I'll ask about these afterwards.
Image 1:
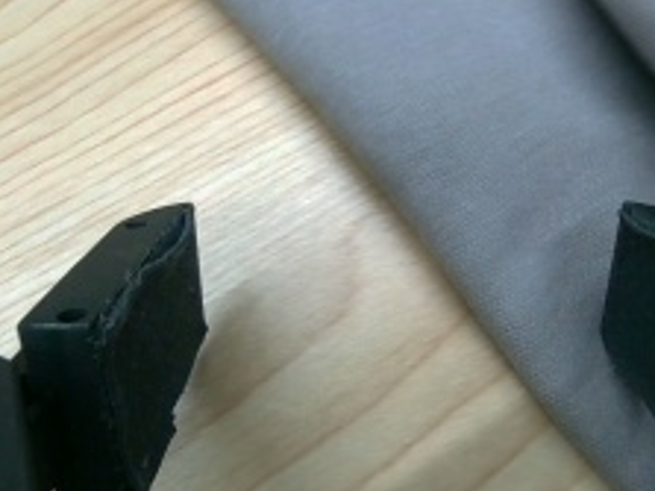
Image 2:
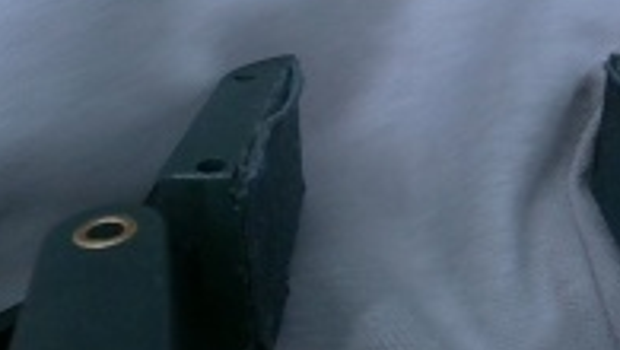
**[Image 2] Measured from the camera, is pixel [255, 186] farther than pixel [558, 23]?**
no

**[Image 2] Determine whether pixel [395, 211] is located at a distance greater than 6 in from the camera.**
no

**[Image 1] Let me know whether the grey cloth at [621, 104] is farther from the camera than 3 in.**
yes

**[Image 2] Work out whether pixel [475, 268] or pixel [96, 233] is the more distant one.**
That's pixel [475, 268].

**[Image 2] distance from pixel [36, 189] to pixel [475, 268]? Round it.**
3 in

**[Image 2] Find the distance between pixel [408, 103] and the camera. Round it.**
4 in.

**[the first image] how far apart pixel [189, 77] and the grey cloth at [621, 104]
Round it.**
Just about 3 in.

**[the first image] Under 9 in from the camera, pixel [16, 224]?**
yes

